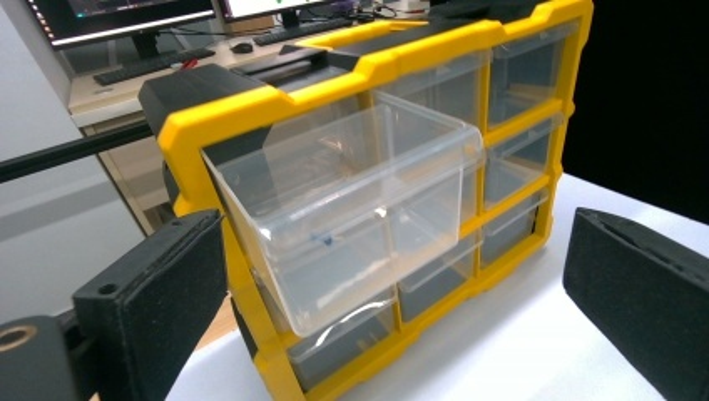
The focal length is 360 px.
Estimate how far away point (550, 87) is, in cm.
37.5
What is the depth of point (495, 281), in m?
0.449
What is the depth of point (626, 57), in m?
0.932
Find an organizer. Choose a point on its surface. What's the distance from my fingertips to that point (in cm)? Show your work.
Where the fingertips would meet: pixel (388, 221), depth ≈ 11.2 cm
Organizer: pixel (368, 146), depth ≈ 23.6 cm
Ahead = object depth - fingertip depth = 23.6 - 11.2 = 12.4 cm
Right of the fingertips ≈ -0.1 cm
Down from the fingertips ≈ -4.1 cm
Distance = sqrt(ahead^2 + right^2 + down^2) = sqrt(12.4^2 + (-0.1)^2 + (-4.1)^2) = 13.1 cm
